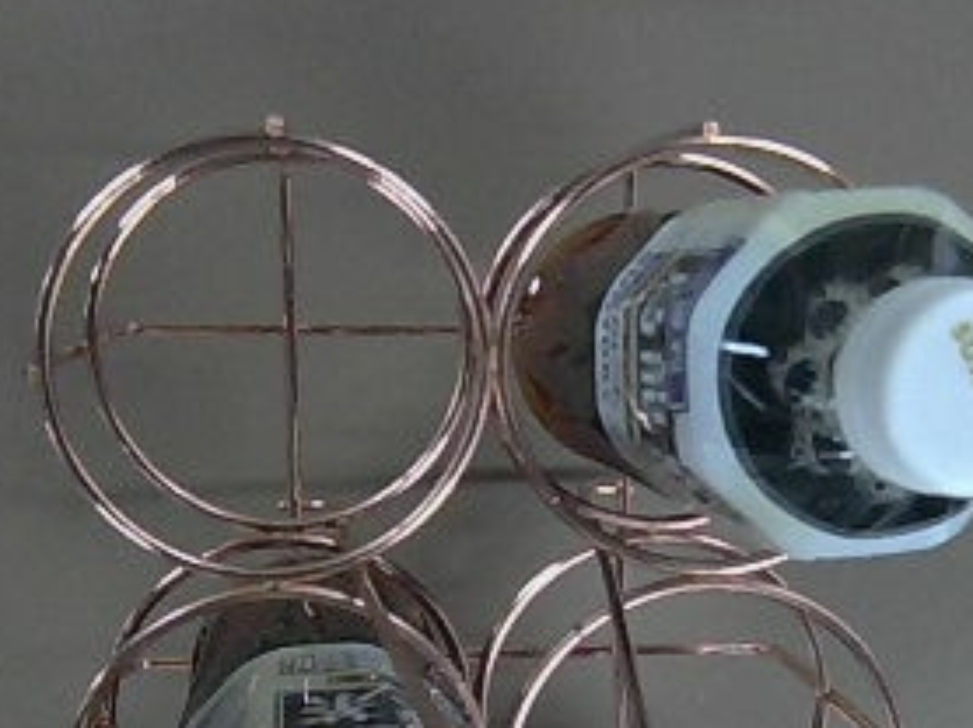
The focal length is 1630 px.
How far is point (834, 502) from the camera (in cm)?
28.6
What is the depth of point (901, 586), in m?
0.509
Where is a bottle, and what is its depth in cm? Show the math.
Location: (834, 369)
Edges: (786, 193), (812, 557)
Apparent size = √((812 - 786)² + (557 - 193)²) = 365 px
Real size ≈ 6.5 cm
Distance from the camera = focal length · real size / apparent size = 1630 · 6.5 / 365 = 29.0 cm
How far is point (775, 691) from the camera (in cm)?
51.5
